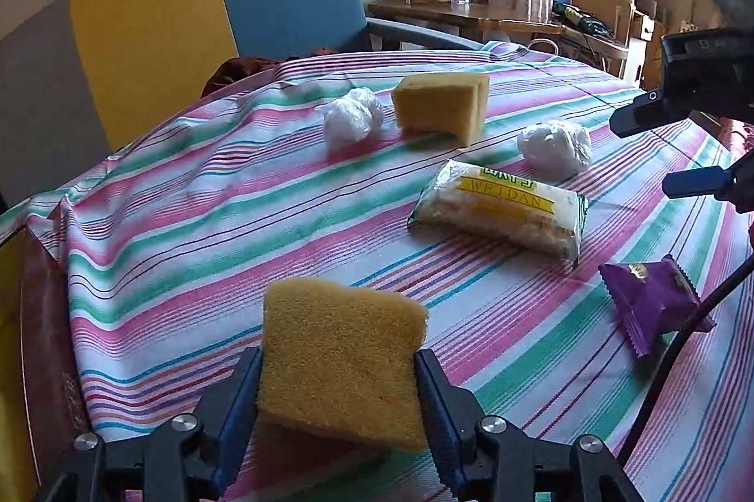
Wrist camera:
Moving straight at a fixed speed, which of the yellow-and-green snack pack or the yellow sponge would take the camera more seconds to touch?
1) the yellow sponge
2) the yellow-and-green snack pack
2)
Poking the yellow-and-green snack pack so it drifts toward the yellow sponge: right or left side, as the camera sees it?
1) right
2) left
1)
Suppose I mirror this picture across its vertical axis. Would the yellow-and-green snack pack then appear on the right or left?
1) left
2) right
1)
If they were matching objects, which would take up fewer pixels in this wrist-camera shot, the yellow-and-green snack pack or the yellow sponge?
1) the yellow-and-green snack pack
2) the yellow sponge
1)
